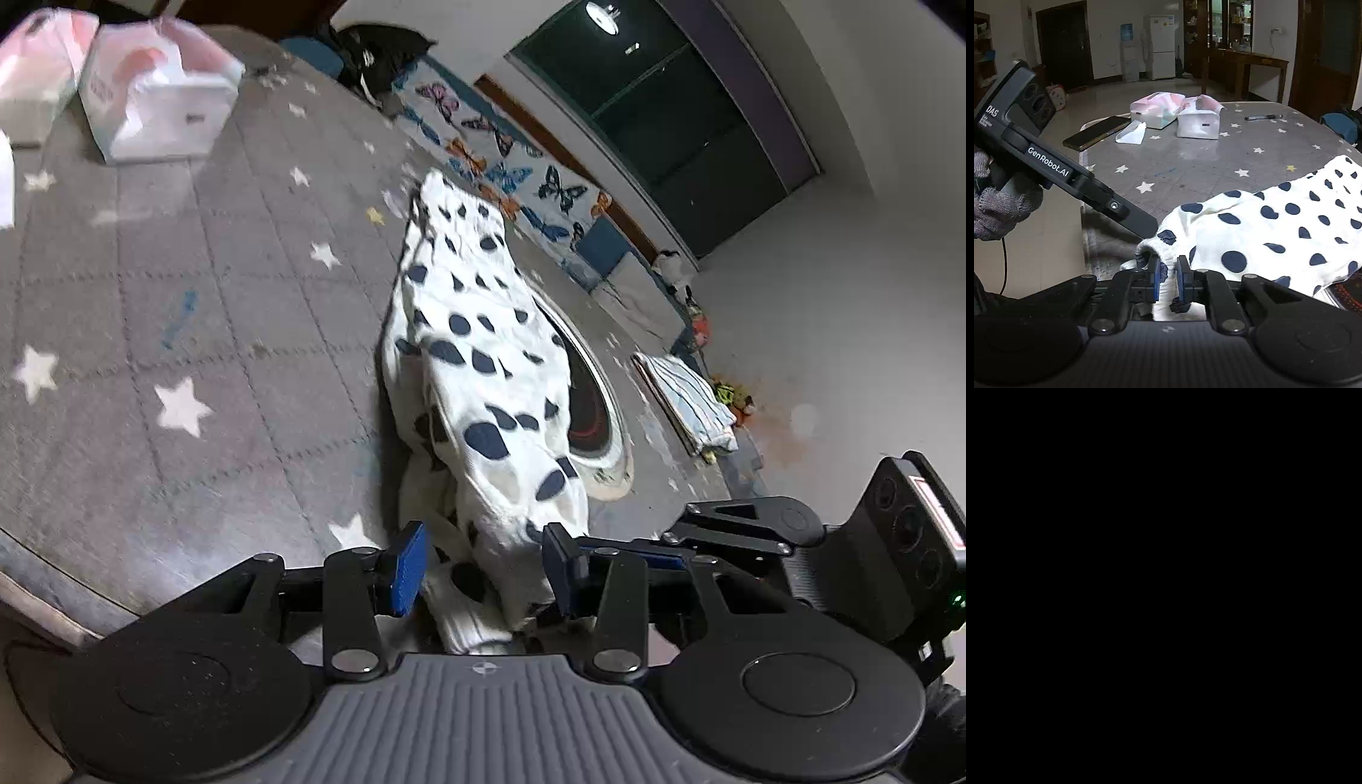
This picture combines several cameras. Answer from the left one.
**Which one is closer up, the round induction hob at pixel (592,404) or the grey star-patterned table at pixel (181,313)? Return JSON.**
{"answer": "grey star-patterned table"}

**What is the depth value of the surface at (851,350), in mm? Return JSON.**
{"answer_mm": 1790}

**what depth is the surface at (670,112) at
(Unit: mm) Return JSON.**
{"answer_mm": 2286}

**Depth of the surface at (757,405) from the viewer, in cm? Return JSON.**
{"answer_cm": 216.2}

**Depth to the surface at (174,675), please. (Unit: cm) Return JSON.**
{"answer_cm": 4.7}

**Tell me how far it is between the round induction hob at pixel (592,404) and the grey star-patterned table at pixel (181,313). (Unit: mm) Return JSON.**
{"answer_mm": 405}

